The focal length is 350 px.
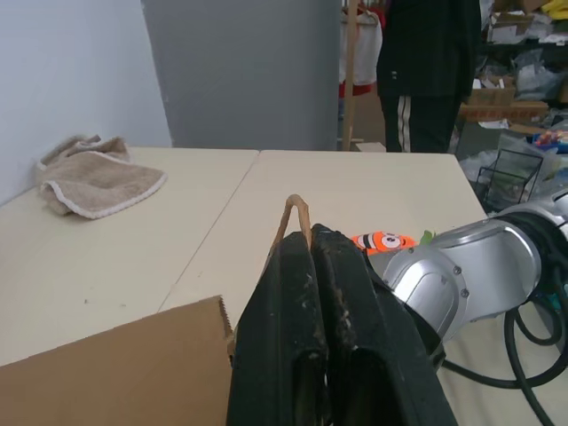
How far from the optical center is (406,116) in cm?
98.1

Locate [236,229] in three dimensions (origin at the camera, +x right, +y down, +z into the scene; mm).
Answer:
(-68, 23, 499)

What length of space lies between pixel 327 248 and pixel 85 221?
1.837ft

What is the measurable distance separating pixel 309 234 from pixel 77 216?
572 mm

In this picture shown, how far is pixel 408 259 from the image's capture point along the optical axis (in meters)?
0.212

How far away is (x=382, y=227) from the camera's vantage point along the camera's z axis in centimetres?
47.5

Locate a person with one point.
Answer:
(430, 71)

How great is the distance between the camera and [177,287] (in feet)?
1.340

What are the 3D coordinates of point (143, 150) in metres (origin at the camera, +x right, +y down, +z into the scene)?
(-0.309, -0.138, 0.766)

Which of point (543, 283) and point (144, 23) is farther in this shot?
point (144, 23)

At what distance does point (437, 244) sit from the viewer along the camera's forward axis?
233 millimetres

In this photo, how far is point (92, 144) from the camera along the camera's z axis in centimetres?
71.4

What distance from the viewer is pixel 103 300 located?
39.6 centimetres

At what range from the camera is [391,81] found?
3.119 ft

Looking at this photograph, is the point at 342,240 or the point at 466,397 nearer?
the point at 342,240

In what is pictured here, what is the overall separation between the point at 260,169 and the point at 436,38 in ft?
2.049

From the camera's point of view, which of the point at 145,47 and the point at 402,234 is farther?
the point at 145,47

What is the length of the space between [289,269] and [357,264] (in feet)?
0.045
